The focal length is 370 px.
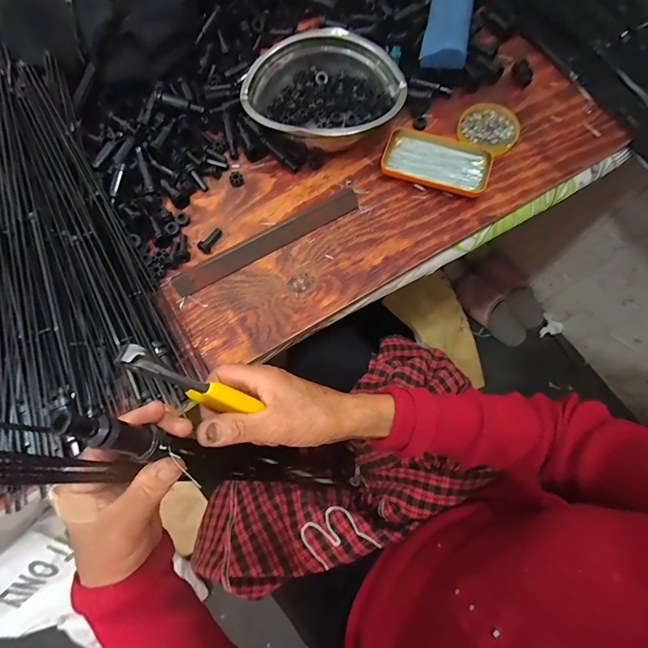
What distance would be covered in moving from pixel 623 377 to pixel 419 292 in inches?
27.96

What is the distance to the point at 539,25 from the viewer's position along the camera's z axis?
0.589 m

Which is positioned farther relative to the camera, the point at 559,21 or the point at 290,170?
the point at 559,21

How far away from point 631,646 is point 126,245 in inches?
21.50

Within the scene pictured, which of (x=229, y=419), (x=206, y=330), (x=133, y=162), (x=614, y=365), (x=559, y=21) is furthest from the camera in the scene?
(x=614, y=365)

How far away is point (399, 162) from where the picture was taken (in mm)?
524

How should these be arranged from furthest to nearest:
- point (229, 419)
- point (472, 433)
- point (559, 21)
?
point (559, 21), point (472, 433), point (229, 419)

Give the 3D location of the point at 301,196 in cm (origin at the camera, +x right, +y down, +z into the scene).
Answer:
(-3.1, -18.0, 51.8)

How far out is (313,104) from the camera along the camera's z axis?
0.549 metres

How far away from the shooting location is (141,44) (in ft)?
1.613

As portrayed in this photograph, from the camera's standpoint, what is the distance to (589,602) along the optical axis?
0.189m

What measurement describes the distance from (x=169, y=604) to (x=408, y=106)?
0.652 m

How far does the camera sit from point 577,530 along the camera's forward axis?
0.224 m

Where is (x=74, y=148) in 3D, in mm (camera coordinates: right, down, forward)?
(-334, -236, 494)

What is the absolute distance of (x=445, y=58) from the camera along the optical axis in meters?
0.515

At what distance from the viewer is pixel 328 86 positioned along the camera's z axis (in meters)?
0.553

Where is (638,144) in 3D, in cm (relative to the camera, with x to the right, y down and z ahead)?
(47.8, -27.3, 55.9)

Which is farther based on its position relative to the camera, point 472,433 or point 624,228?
point 624,228

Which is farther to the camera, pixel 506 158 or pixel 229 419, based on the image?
pixel 506 158

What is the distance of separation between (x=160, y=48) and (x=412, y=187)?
0.404 m

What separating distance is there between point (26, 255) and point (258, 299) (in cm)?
27.4

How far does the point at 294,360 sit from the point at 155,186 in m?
0.321

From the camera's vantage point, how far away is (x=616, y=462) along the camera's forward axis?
27.8cm
